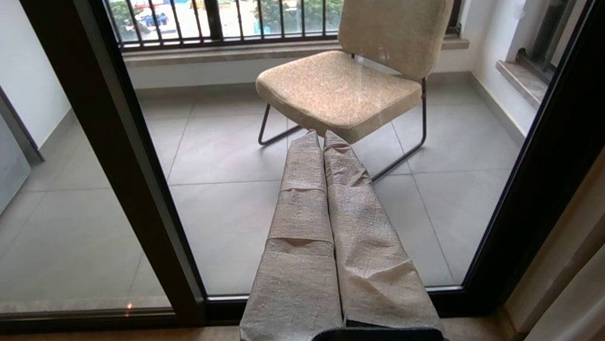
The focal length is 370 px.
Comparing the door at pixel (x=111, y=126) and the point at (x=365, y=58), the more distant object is the point at (x=365, y=58).
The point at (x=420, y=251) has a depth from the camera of 1.39 m.
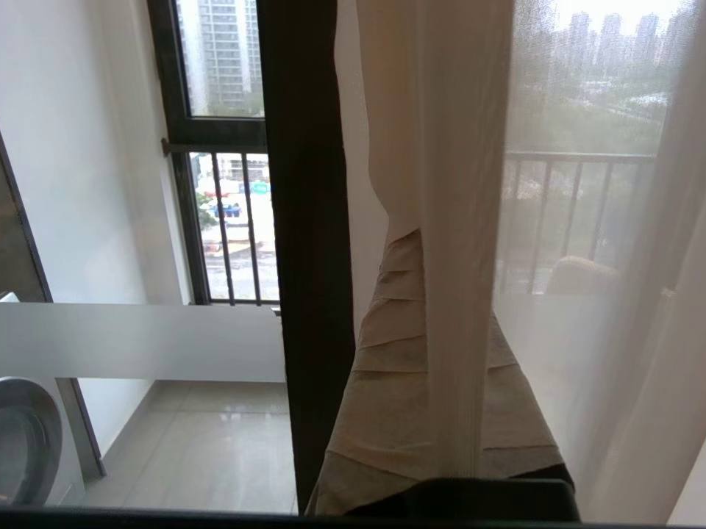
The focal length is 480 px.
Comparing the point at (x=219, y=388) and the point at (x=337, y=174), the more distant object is the point at (x=219, y=388).
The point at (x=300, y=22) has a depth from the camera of 0.32 m.
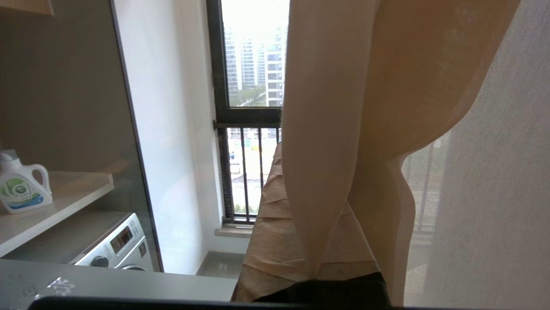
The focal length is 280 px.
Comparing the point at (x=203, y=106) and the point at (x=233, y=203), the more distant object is the point at (x=233, y=203).
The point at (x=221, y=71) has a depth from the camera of 1.78 m.
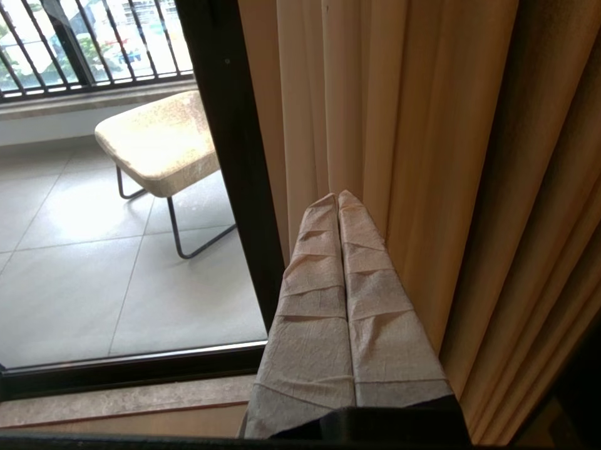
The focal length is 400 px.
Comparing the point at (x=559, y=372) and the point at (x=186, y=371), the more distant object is the point at (x=186, y=371).
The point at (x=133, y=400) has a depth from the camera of 1.19 m.
